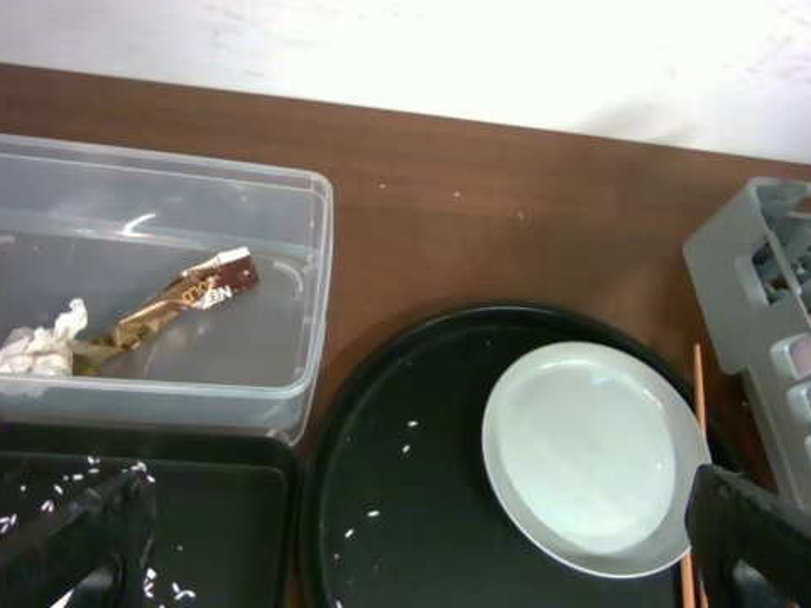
1. Is the white tissue seen at (32, 353) positioned to the left or right of the gripper in this frame?
left
2. how much further forward from the gripper tips to the white tissue seen at (32, 353)
(in centimeters) No need to be exact. Leave out the unit.
25
3. In this image, how far are the gripper's fingertips from the black tray seen at (435, 551) (centimeters)? No need to be exact. Leave out the unit.
33
